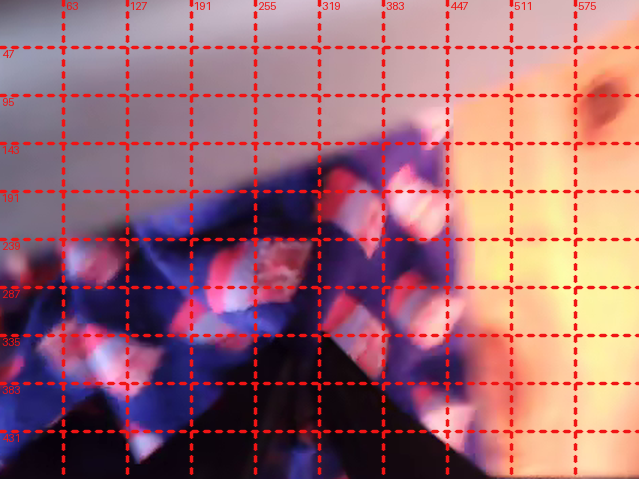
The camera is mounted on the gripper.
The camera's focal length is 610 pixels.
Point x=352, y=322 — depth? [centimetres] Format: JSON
{"answer_cm": 13.7}
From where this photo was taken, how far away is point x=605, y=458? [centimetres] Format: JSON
{"answer_cm": 23.3}
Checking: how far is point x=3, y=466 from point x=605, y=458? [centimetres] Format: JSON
{"answer_cm": 20.1}
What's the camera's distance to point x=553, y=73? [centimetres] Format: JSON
{"answer_cm": 22.9}
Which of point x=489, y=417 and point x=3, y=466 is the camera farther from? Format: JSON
{"answer": "point x=489, y=417"}
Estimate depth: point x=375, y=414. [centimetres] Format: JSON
{"answer_cm": 9.4}
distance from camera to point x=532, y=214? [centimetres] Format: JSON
{"answer_cm": 22.6}
